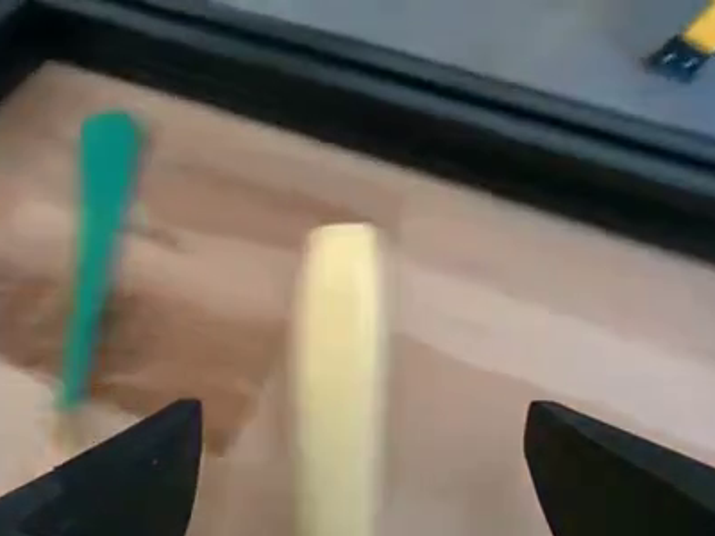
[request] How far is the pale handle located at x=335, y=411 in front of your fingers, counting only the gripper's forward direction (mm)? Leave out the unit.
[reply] 13
